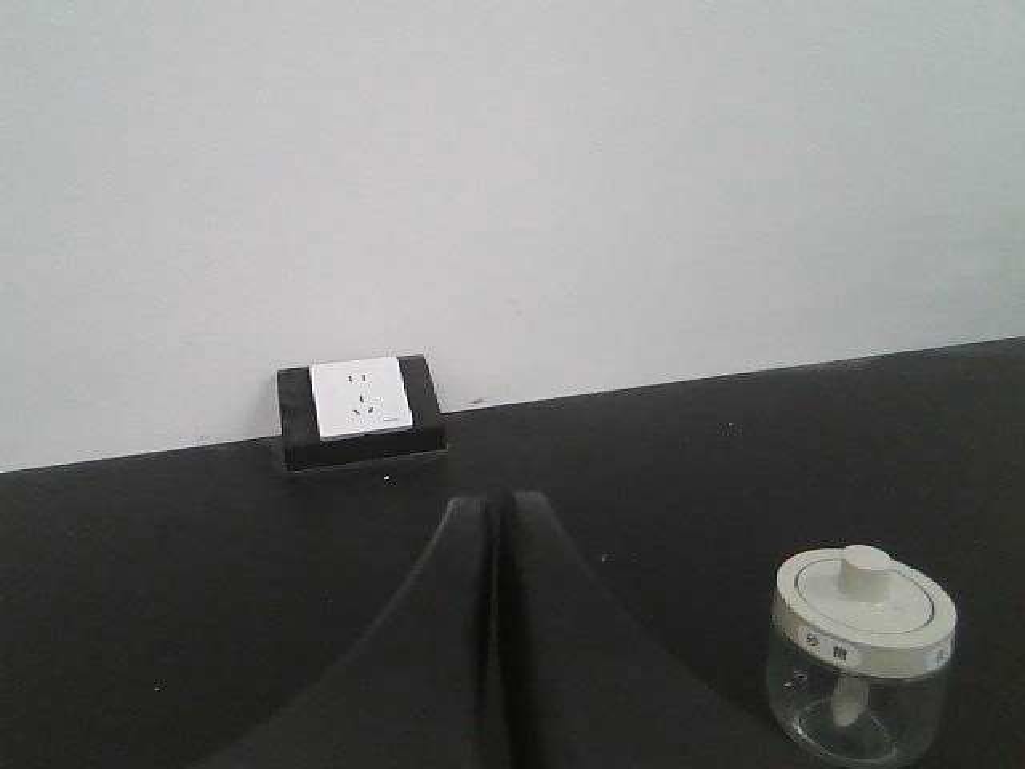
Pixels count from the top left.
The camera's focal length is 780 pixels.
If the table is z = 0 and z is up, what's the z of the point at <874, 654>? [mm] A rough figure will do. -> 76 millimetres
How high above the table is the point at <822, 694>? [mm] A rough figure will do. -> 45 millimetres
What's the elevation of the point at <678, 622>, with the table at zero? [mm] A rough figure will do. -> 0 millimetres
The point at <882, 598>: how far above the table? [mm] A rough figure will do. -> 85 millimetres
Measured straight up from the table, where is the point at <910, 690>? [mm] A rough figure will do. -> 55 millimetres
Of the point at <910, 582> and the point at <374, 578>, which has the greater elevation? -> the point at <910, 582>
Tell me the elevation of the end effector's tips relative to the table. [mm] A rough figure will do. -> 250 millimetres
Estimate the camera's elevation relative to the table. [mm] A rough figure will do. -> 315 millimetres
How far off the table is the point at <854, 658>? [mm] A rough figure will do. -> 72 millimetres
